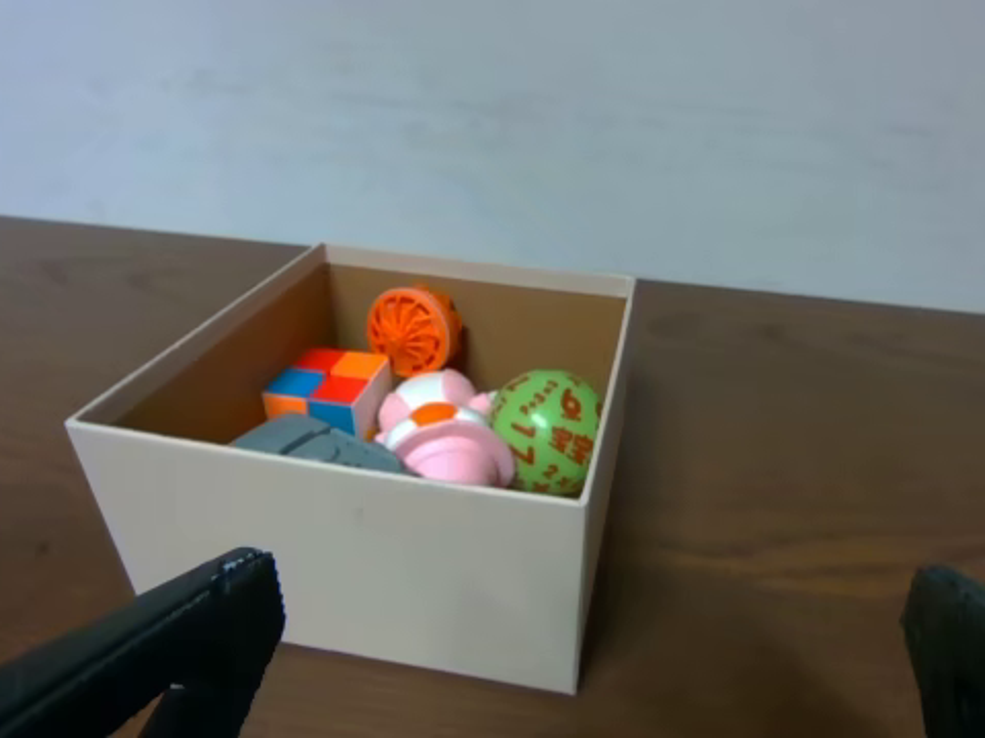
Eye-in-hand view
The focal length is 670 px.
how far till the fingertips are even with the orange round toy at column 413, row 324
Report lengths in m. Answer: 0.268 m along the approach axis.
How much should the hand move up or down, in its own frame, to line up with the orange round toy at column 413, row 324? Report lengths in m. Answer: Move the gripper 0.059 m down.
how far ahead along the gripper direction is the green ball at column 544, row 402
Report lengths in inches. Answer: The green ball at column 544, row 402 is 8.5 in ahead.
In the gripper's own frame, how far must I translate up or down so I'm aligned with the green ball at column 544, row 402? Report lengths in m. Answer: It's 0.080 m down in the gripper's frame.
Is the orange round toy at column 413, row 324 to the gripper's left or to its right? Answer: I'm going with left.
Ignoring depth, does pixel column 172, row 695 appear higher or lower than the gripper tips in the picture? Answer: Pixel column 172, row 695 is lower in the picture.
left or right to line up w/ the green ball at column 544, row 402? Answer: Left!
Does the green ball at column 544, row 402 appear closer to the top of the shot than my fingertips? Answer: Yes.
